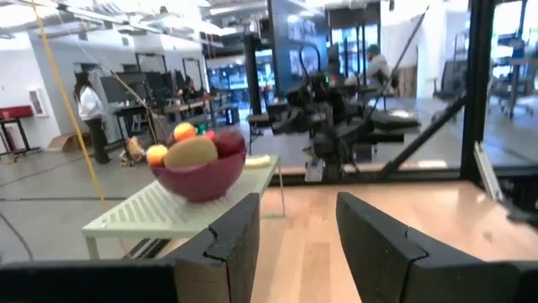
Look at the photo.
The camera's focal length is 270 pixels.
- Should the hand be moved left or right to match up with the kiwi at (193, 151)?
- Easy: left.
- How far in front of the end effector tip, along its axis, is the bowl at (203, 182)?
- It's 23.1 centimetres.
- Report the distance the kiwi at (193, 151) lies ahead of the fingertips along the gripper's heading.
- 23.8 centimetres or so.
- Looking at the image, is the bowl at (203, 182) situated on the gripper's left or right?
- It's left for the bowl at (203, 182).
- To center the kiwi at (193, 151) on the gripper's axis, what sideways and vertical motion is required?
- You'd move 11.2 centimetres left and 6.3 centimetres down.
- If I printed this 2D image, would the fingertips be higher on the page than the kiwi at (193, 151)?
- No.
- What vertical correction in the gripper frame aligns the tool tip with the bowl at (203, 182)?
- Move 10.3 centimetres down.
